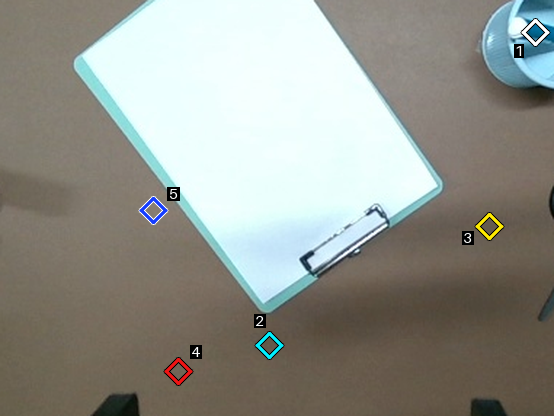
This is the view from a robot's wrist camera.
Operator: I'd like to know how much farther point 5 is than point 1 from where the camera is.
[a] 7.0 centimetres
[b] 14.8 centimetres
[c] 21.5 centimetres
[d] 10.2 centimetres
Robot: b
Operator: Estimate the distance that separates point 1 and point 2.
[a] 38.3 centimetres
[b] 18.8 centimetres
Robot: a
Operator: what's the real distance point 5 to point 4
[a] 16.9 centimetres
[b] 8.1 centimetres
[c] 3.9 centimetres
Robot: a
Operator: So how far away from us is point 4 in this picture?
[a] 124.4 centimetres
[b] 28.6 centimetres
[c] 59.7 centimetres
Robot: c
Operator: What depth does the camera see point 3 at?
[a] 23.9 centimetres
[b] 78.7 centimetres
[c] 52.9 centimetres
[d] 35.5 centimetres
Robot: c
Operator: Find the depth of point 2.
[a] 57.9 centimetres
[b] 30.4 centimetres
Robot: a
